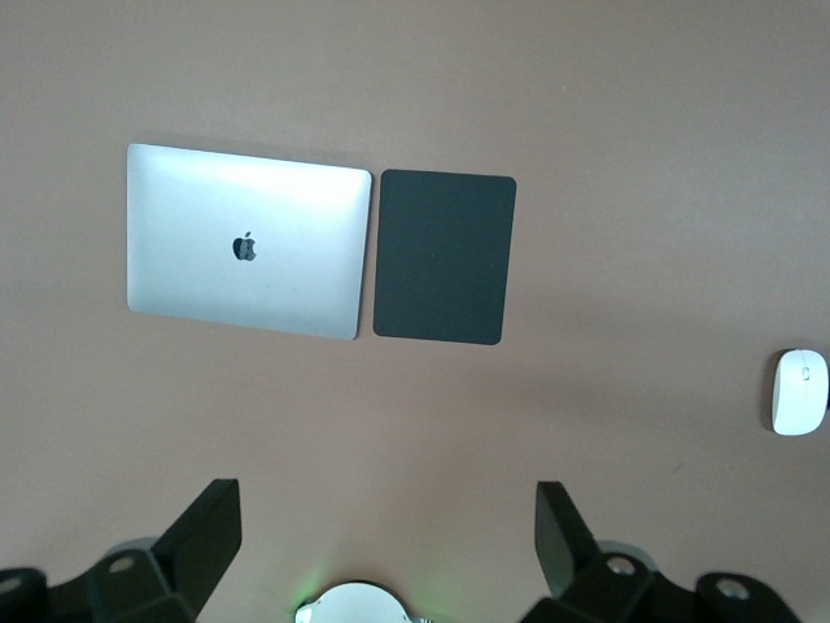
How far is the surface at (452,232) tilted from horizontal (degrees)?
0

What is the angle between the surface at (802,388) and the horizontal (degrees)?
5

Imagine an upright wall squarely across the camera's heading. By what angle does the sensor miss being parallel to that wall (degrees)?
79

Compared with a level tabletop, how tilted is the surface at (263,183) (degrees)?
2

